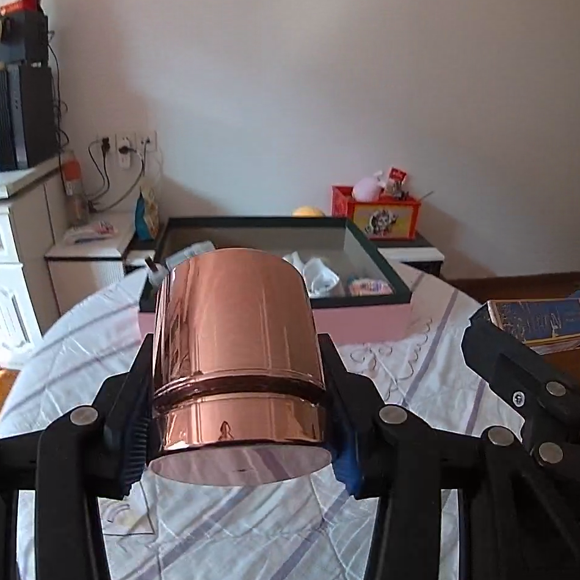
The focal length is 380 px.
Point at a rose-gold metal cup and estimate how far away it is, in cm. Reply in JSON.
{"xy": [237, 385], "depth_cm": 7.7}
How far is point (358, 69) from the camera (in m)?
1.372
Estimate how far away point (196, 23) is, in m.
1.287
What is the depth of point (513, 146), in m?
1.491
